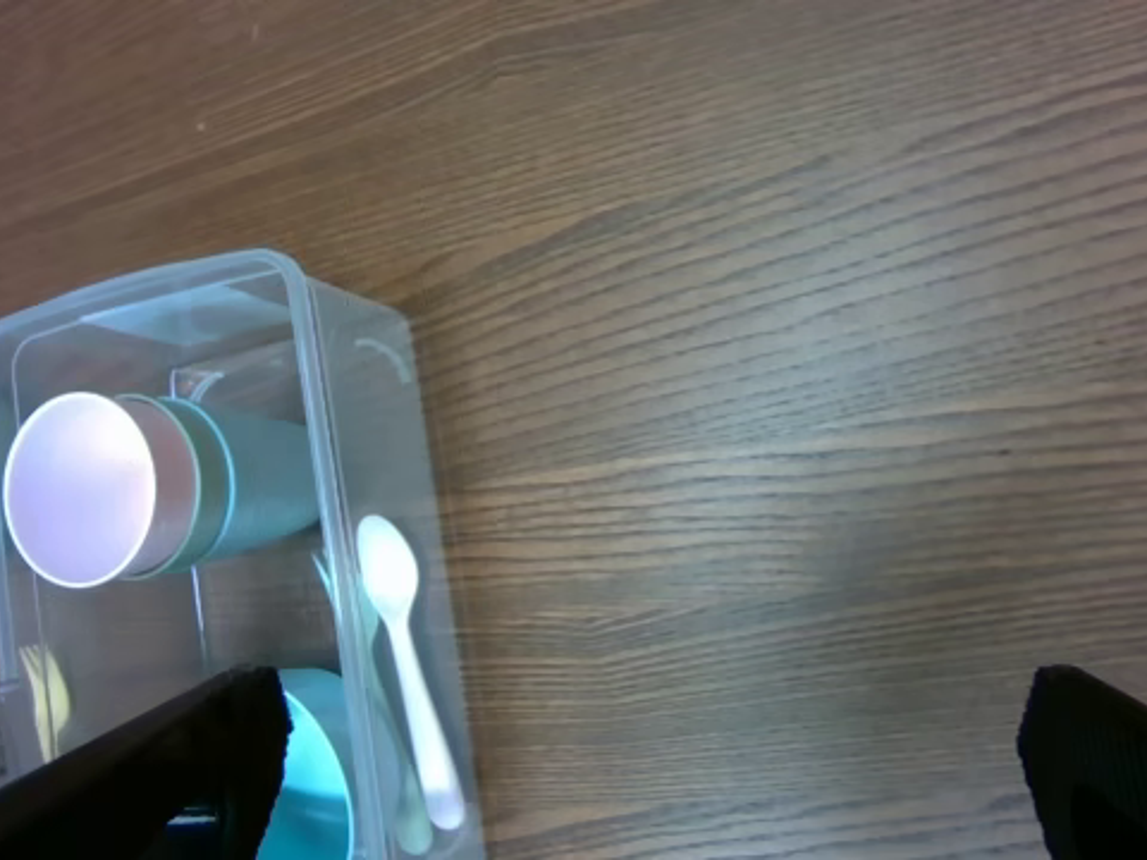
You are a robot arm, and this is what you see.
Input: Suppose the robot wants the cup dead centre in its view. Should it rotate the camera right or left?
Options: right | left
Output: left
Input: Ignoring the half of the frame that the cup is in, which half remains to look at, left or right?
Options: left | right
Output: right
